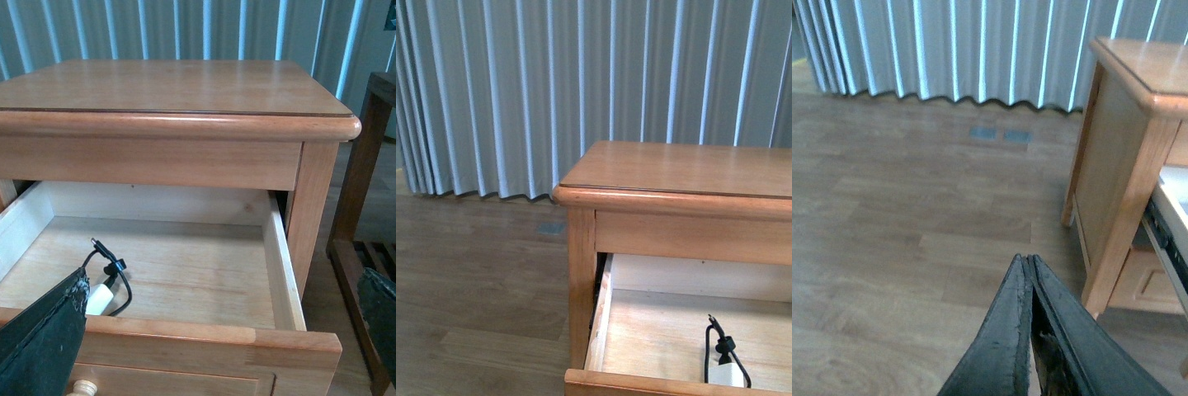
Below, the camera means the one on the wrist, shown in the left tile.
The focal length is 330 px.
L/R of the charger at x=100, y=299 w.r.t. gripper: left
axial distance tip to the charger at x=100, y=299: 7 in
